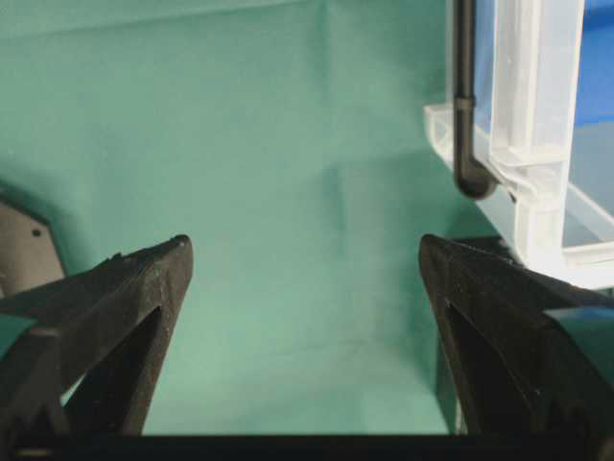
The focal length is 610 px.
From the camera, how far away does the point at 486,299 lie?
0.123 meters

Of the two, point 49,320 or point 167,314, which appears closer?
point 49,320

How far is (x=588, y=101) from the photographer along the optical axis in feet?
1.204

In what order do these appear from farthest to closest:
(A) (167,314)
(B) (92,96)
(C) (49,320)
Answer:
(B) (92,96) > (A) (167,314) > (C) (49,320)

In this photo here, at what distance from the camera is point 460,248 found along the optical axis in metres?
0.150

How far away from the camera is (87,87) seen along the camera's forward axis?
0.350 meters

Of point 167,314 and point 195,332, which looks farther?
point 195,332

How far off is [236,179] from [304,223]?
0.179 ft

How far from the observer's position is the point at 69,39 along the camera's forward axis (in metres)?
0.338

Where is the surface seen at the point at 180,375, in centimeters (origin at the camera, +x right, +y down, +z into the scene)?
(-8.5, 11.0, 44.9)

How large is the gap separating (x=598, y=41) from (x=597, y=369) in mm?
321

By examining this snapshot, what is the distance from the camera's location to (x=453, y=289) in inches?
5.60

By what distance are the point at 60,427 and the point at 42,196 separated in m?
0.303

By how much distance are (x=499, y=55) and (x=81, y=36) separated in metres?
0.230

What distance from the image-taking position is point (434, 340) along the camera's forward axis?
461 millimetres

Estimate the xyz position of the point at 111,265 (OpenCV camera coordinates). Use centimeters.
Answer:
(-4.0, 0.9, 13.3)

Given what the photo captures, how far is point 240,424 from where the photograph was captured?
18.83 inches

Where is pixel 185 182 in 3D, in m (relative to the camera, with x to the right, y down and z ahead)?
(-0.070, -0.027, 0.382)

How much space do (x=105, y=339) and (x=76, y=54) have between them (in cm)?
26.6

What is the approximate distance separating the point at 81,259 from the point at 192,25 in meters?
0.167

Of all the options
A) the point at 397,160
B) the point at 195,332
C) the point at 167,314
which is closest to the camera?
the point at 167,314

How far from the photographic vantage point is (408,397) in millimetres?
483

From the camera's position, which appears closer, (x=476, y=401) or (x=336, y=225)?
(x=476, y=401)
